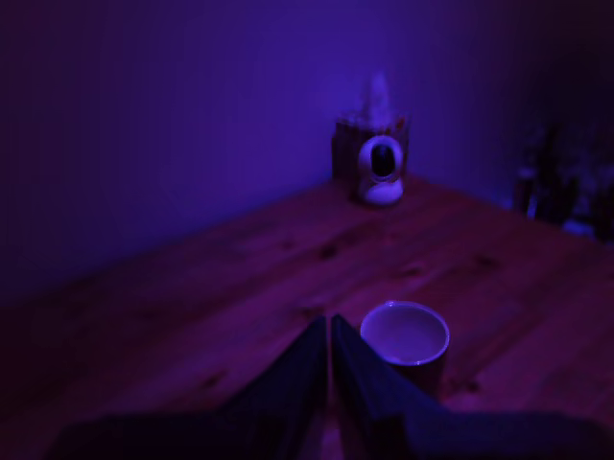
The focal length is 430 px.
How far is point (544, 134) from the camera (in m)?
1.355
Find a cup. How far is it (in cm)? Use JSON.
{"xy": [406, 333], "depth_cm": 45.0}
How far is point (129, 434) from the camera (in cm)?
5.5
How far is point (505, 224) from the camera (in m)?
0.703
